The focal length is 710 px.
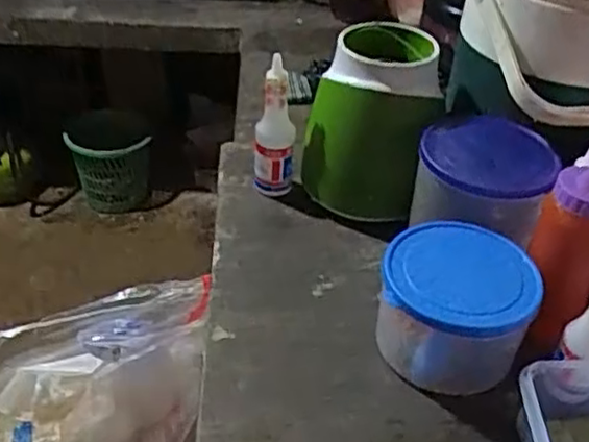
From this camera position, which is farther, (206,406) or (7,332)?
(7,332)

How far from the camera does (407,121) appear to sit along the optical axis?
79.8 cm

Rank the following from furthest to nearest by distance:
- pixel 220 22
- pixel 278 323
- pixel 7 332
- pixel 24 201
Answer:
pixel 24 201, pixel 220 22, pixel 7 332, pixel 278 323

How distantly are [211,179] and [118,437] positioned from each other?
4.803 ft

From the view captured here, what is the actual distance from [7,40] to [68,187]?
538 mm

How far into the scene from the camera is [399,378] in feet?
2.14

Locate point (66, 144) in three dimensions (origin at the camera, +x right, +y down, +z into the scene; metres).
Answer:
(-0.691, -0.232, 2.152)

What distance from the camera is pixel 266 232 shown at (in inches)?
32.21

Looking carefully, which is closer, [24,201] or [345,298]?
[345,298]

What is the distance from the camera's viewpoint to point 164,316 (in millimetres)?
1024

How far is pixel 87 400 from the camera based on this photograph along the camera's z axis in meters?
1.01

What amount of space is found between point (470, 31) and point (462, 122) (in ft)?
0.32

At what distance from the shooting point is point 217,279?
0.75 metres

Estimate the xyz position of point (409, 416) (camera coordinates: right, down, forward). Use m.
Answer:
(0.101, 0.172, 0.620)

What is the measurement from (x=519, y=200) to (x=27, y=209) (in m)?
1.91

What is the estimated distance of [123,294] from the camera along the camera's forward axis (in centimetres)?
97.7

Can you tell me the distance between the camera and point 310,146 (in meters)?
0.85

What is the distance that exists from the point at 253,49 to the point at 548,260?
126.0 cm

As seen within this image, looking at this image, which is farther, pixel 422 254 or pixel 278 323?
pixel 278 323

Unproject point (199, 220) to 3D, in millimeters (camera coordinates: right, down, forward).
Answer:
(-300, -2, 2239)

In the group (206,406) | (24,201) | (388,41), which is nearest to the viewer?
(206,406)

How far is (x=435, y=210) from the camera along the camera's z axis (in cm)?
72.1

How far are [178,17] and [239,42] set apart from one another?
0.576 feet
